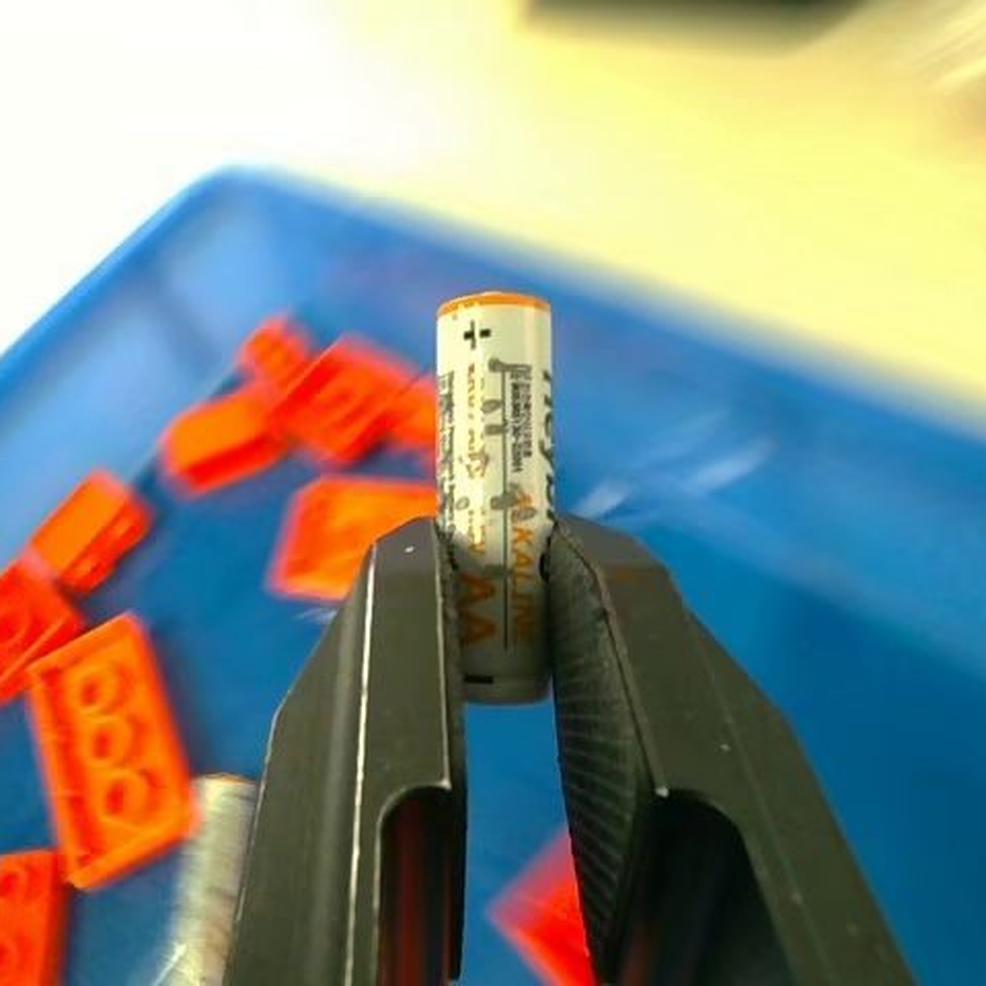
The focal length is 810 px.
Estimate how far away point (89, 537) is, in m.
0.234
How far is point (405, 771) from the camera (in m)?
0.059
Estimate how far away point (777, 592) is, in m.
0.169
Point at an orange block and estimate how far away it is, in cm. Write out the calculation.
Pixel: (105, 728)
Edge pixels: (80, 638), (138, 863)
Apparent span = √((138 - 80)² + (863 - 638)²) = 232 px
Actual span ≈ 6.0 cm
Distance from the camera = focal length × actual span / apparent span = 810 × 6.0 / 232 = 20.9 cm
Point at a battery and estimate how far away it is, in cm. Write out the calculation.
Pixel: (494, 337)
Edge pixels: (495, 292), (495, 701)
Apparent span = 701 - 292 = 409 px
Actual span ≈ 4.7 cm
Distance from the camera = focal length × actual span / apparent span = 810 × 4.7 / 409 = 9.3 cm
